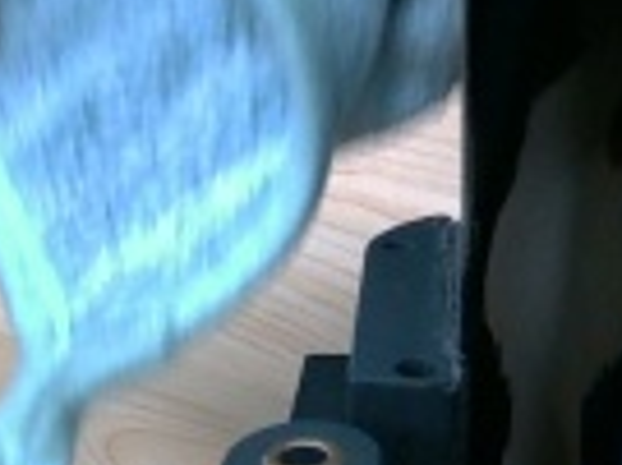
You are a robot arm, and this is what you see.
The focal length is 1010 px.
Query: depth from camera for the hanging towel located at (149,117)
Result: That's 135 millimetres.
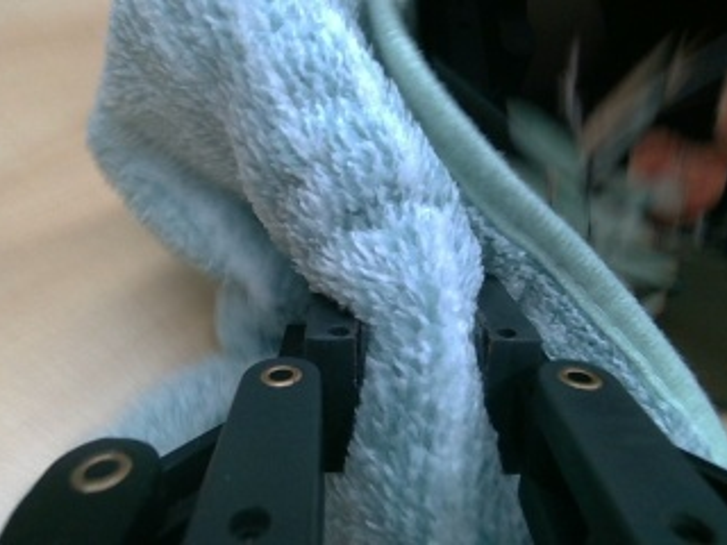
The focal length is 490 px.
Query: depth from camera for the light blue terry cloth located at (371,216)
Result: That's 82 millimetres.
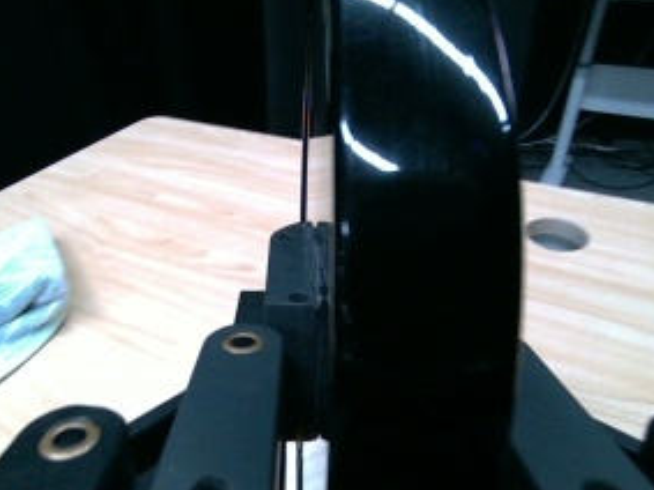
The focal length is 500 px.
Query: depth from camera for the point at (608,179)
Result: That's 1757 millimetres.
